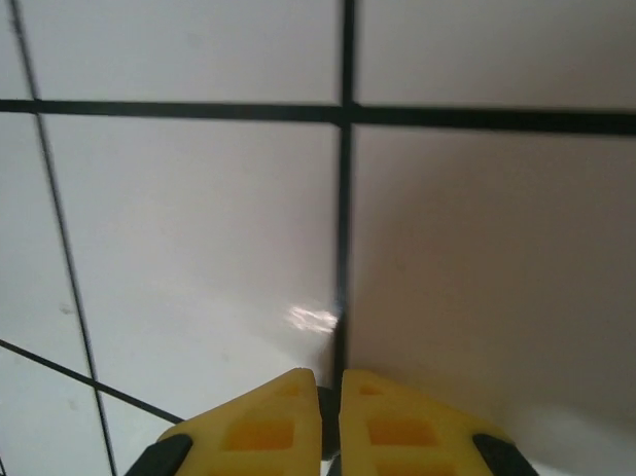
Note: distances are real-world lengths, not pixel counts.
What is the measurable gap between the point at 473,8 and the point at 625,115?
1.12 inches

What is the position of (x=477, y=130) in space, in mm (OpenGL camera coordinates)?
(28, 19, -70)

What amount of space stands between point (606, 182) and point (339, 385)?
0.234 ft

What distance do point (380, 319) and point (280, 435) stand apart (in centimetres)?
3.3

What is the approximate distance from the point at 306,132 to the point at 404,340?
0.050 meters

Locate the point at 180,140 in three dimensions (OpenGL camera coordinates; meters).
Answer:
(-0.034, 0.024, -0.100)

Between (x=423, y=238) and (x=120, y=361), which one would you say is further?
(x=120, y=361)

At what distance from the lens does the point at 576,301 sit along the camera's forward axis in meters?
0.071

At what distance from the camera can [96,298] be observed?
0.137 metres

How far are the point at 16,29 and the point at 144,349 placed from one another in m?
0.101

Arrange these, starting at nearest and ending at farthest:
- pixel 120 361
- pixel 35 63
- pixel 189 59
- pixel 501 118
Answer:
pixel 501 118 → pixel 189 59 → pixel 35 63 → pixel 120 361

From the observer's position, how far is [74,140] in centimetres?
11.8

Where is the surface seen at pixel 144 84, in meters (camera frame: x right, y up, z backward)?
(-0.043, 0.038, -0.100)

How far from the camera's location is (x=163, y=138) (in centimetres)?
10.3

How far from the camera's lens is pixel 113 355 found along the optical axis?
0.465 feet

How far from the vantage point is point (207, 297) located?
4.42 inches

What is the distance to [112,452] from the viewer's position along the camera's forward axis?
6.43 inches

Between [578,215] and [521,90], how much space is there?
23 mm

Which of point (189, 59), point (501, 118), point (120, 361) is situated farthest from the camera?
point (120, 361)

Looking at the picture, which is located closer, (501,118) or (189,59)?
(501,118)

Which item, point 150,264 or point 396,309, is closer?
point 396,309

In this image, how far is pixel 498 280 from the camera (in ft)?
0.249

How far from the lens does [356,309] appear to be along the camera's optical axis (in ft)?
0.301
